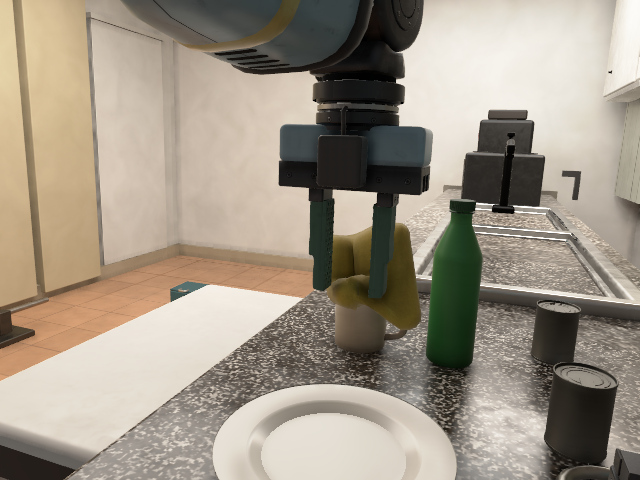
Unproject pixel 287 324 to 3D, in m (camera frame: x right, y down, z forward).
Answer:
(-0.062, 0.160, 0.910)

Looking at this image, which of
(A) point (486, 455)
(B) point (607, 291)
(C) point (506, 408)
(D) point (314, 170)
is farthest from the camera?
(B) point (607, 291)

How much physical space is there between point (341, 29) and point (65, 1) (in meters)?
4.168

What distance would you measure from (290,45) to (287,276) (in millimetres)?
4345

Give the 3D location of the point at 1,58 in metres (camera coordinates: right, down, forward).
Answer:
(-2.095, -1.194, 3.162)

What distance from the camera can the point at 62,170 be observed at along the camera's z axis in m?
3.690

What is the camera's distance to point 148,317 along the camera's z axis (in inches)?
42.81

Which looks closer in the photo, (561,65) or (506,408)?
(506,408)

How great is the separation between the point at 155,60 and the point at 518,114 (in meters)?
3.357

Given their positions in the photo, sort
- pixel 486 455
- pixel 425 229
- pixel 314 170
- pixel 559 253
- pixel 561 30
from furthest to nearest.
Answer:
pixel 561 30 → pixel 425 229 → pixel 559 253 → pixel 486 455 → pixel 314 170

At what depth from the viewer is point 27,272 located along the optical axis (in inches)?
137.51

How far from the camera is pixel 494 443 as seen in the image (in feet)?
1.843

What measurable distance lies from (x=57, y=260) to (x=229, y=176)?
183.4cm

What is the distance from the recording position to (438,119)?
4148 millimetres

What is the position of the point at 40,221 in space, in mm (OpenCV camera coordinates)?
(-2067, -137, 3554)

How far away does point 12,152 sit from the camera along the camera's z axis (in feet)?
10.814

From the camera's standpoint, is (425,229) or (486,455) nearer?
(486,455)

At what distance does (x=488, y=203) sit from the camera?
2776mm

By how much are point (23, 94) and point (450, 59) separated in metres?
3.288

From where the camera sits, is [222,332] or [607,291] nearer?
[222,332]

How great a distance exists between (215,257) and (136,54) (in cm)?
209.4

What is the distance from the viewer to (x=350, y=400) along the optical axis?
617 millimetres

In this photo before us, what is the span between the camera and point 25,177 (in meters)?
3.405
